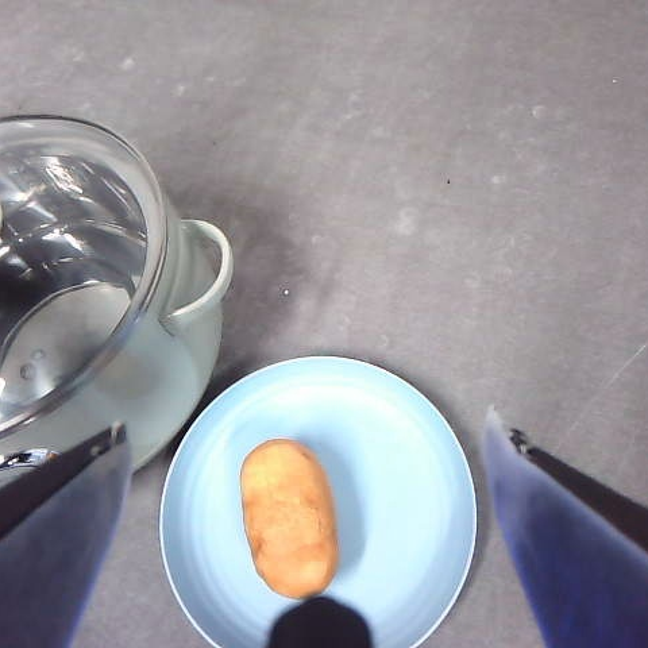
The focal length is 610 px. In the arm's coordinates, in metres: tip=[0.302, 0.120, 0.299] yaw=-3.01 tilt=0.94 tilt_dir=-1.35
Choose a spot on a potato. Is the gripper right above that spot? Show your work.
Potato: pixel (292, 574)
Going straight down, the gripper lands at: (363, 613)
Error right in the image ≈ -0.038 m
Error up in the image ≈ 0.014 m
Image right, in the arm's axes = (cos(yaw), sin(yaw)) = (cos(-3.01), sin(-3.01)) = (-0.991, -0.131)
Image up, in the arm's axes = (-sin(yaw), cos(yaw)) = (0.131, -0.991)
Move = error right × image right + error up × image up = -0.038 × (-0.991, -0.131) + 0.014 × (0.131, -0.991) = (0.039, -0.009) m
Target = tip + move = (0.302, 0.120) + (0.039, -0.009) = (0.341, 0.111) m
Distance to move = √(0.039² + (-0.009)²) = 0.040 m
Lined up (within 0.02 m)? 0.040 ≥ 0.02, so no
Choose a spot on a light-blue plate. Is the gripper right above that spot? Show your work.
Light-blue plate: pixel (390, 455)
Going straight down, the gripper lands at: (363, 613)
Error right in the image ≈ 0.023 m
Error up in the image ≈ 0.095 m
Image right, in the arm's axes = (cos(yaw), sin(yaw)) = (cos(-3.01), sin(-3.01)) = (-0.991, -0.131)
Image up, in the arm's axes = (-sin(yaw), cos(yaw)) = (0.131, -0.991)
Move = error right × image right + error up × image up = 0.023 × (-0.991, -0.131) + 0.095 × (0.131, -0.991) = (-0.010, -0.097) m
Target = tip + move = (0.302, 0.120) + (-0.010, -0.097) = (0.292, 0.023) m
Distance to move = √((-0.010)² + (-0.097)²) = 0.098 m
Lined up (within 0.02 m)? 0.098 ≥ 0.02, so no
